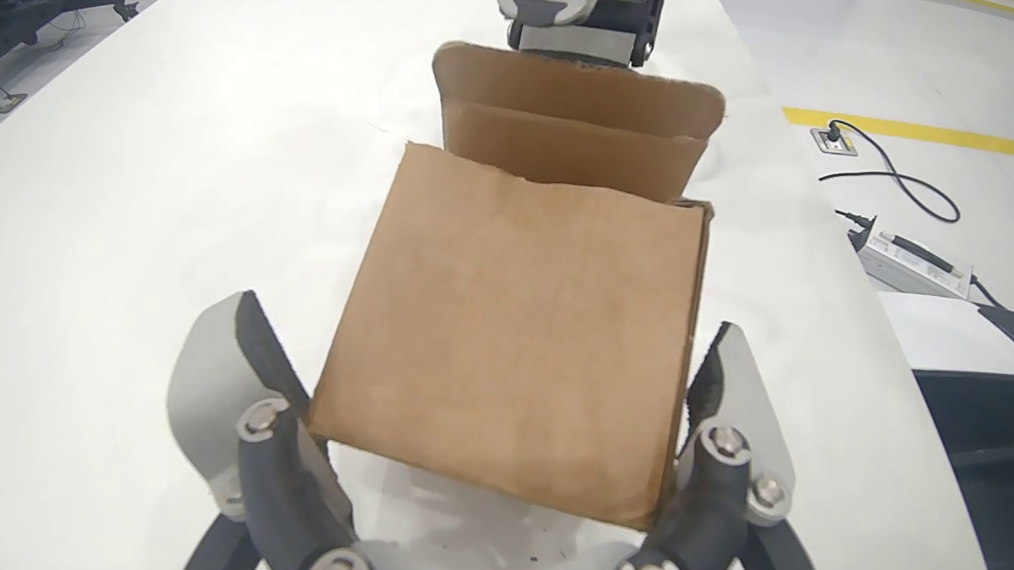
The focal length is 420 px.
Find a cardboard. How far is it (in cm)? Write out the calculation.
Position in the image: (513, 336)
Edge pixels: (371, 240), (694, 312)
Size in the image = sqrt((694 - 371)^2 + (312 - 240)^2) = 331 px
Real size ≈ 8.9 cm
Depth = focal length * real size / size in the image = 420 * 8.9 / 331 = 11.3 cm
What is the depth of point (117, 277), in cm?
20.7
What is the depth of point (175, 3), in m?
0.397
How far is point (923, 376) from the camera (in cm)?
44.5
